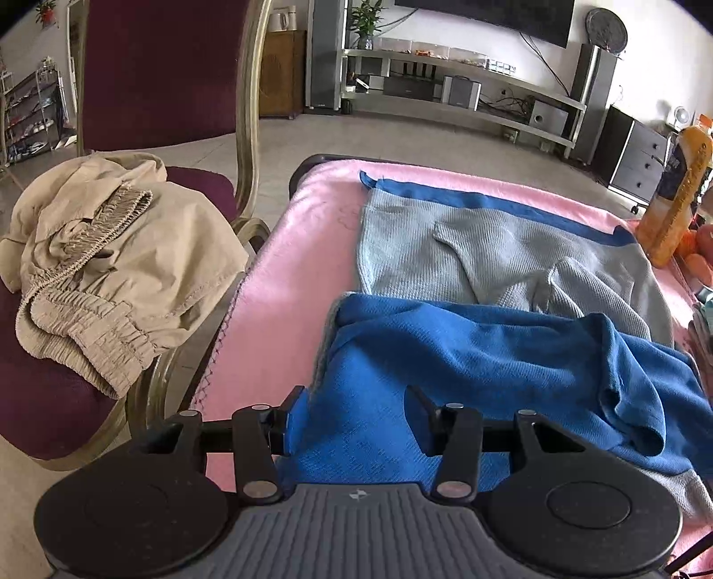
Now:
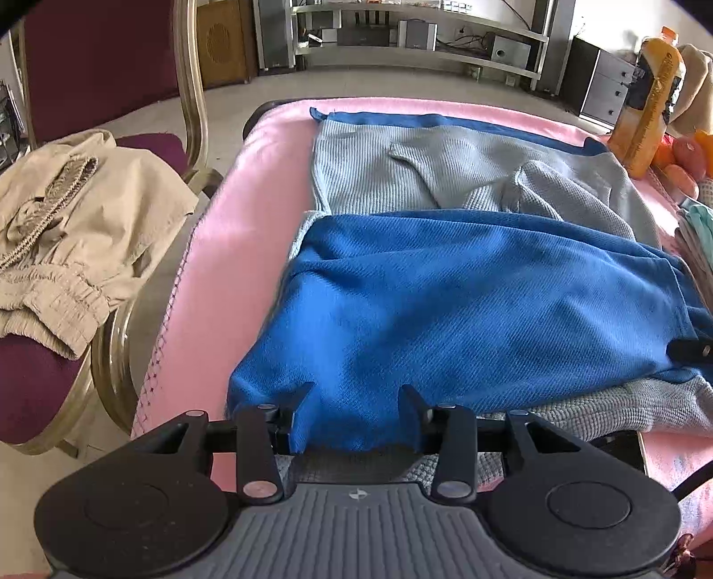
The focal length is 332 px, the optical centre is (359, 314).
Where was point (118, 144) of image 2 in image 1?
[169, 175]
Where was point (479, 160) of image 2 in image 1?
[516, 249]
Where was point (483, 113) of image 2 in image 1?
[522, 194]
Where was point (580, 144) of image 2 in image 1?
[610, 230]
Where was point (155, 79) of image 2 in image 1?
[213, 116]
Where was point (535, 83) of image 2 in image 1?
[569, 151]
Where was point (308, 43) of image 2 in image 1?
[355, 88]
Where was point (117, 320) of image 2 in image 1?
[159, 365]
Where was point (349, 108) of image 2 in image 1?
[397, 176]
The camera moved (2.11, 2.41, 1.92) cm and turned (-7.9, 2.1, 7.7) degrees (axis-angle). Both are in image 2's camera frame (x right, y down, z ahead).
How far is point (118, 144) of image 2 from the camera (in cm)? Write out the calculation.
Match in image 1: (169, 175)
Lens distortion: too large to triangulate
Depth: about 29.1 cm
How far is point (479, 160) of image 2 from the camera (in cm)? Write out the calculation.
Match in image 1: (516, 249)
Lens distortion: too large to triangulate
Depth: about 31.7 cm
